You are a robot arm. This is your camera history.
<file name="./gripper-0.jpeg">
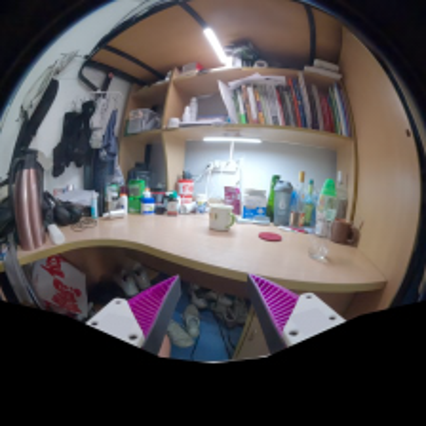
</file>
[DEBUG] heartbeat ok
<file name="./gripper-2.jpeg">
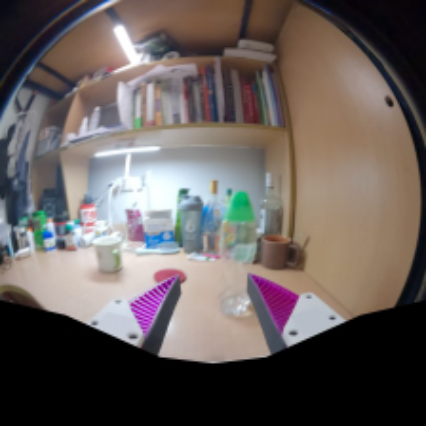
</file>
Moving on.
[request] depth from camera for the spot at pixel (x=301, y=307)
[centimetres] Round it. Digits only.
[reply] 8
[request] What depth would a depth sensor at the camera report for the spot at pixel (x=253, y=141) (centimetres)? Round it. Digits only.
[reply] 64
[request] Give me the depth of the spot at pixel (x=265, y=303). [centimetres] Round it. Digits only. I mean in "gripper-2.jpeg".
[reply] 10
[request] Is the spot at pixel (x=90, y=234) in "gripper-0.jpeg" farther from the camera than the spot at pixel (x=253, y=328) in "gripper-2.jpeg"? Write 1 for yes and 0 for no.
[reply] 1
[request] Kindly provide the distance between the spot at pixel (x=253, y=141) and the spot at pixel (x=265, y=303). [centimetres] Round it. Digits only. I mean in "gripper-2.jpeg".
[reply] 67
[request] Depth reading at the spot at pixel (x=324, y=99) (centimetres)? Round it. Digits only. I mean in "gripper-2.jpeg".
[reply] 28
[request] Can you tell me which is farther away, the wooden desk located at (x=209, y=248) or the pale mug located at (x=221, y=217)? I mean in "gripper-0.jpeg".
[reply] pale mug
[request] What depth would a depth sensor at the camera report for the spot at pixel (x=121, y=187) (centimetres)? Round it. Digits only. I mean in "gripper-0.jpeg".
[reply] 82
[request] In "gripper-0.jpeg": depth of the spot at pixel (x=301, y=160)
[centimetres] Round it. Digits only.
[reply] 91
